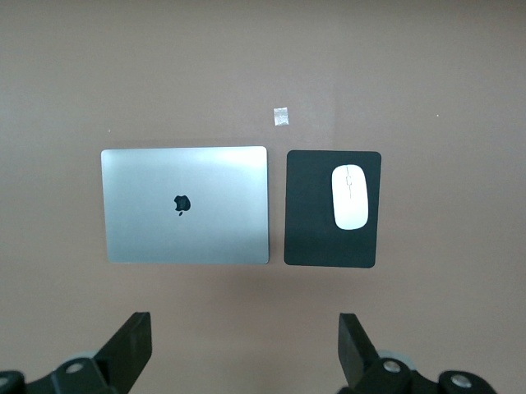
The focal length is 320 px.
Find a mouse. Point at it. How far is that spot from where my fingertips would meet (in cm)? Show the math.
Where the fingertips would meet: at (245, 320), depth ≈ 16.4 cm
Mouse: at (351, 197), depth ≈ 53.7 cm
Forward = object depth - fingertip depth = 53.7 - 16.4 = 37.3 cm
Right of the fingertips ≈ 15.5 cm
Down from the fingertips ≈ -6.8 cm
Total distance = √(forward² + right² + down²) = √(37.3² + 15.5² + (-6.8)²) = 41.0 cm
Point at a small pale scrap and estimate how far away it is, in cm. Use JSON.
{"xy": [281, 117], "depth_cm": 55.3}
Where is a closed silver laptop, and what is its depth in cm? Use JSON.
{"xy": [186, 206], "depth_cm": 57.5}
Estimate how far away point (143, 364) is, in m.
0.14
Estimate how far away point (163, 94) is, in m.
0.56
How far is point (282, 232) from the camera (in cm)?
57.6
